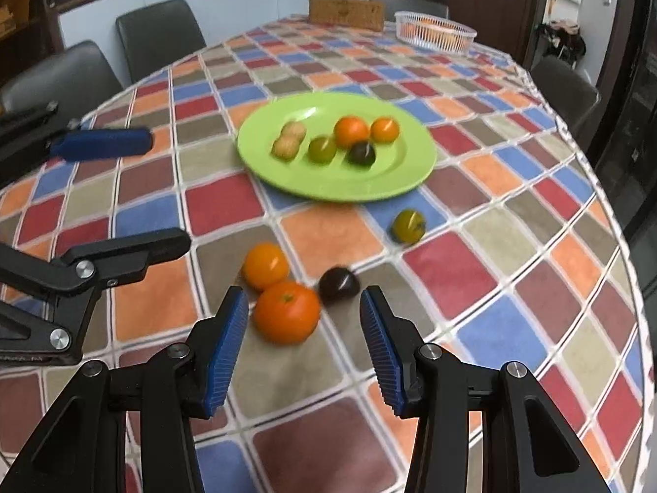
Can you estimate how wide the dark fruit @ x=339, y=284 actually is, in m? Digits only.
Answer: 0.028
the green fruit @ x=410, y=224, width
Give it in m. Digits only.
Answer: 0.028
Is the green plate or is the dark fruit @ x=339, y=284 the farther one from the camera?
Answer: green plate
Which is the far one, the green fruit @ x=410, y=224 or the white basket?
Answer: white basket
